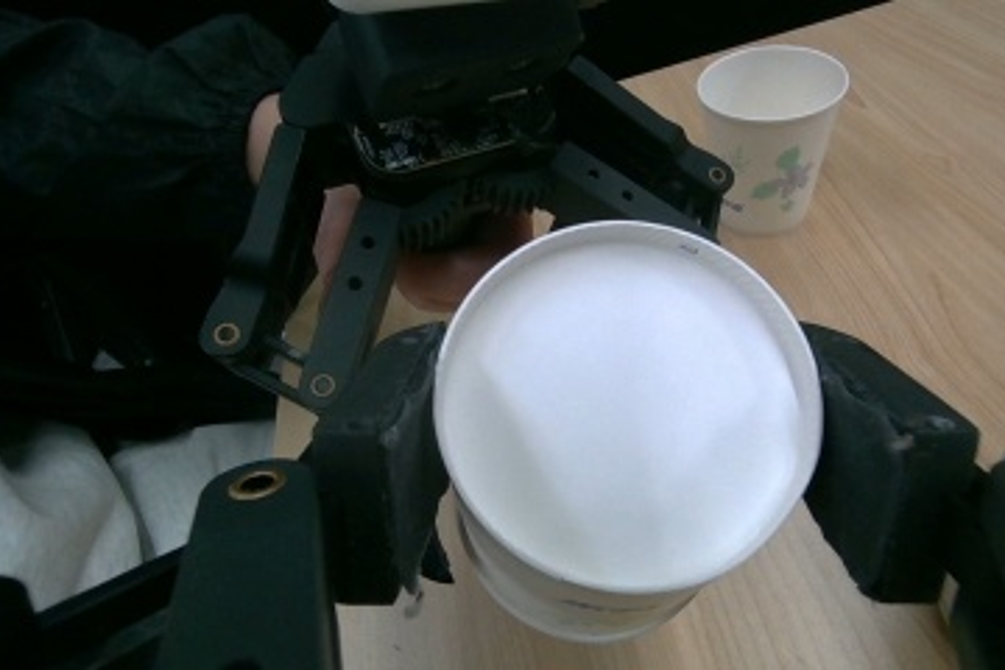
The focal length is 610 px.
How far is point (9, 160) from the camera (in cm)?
23.8
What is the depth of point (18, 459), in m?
0.28
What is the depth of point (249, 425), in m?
0.34
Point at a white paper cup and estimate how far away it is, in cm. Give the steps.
Position in the image: (629, 395)
Endpoints: (497, 269), (730, 569)
Size in pixels = sqrt((730 - 497)^2 + (569 - 269)^2) = 380 px
Physical size ≈ 5.0 cm
Depth = focal length * physical size / size in pixels = 610 * 5.0 / 380 = 8.0 cm
